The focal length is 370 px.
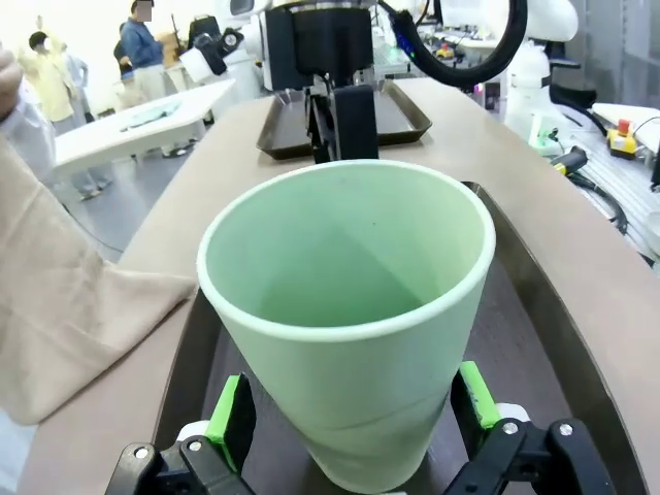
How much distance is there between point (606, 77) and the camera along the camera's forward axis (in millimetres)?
2637

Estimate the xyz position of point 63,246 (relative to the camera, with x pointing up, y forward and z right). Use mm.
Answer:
(7, 332, -285)

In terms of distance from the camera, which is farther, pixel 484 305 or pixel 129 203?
pixel 129 203

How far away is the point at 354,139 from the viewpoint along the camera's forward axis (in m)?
0.281

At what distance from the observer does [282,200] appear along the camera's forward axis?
0.121m

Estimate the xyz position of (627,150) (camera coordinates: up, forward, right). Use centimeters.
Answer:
(28.0, 75.5, 80.9)

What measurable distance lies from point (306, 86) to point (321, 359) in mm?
245

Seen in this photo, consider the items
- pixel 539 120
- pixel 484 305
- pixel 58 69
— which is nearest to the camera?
pixel 484 305

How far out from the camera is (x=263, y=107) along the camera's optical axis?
0.881 meters

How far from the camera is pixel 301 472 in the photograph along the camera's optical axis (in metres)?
0.198

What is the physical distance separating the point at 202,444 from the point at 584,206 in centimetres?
46.6

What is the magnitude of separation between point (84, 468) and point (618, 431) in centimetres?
36.1

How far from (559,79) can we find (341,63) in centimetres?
367.1

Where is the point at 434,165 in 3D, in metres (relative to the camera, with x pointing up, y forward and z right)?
(0.123, 0.500, 0.148)

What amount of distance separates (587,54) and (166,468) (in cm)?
430.4

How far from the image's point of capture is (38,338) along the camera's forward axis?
270mm

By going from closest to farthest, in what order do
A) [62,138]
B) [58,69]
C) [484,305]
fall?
[484,305] < [62,138] < [58,69]

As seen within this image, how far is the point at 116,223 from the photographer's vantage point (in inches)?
100.75

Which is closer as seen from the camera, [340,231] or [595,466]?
[595,466]

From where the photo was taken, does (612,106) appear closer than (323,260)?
No

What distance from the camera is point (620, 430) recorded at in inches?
6.06

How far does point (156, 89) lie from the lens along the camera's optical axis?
3.328 meters

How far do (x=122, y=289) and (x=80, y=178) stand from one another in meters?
3.594
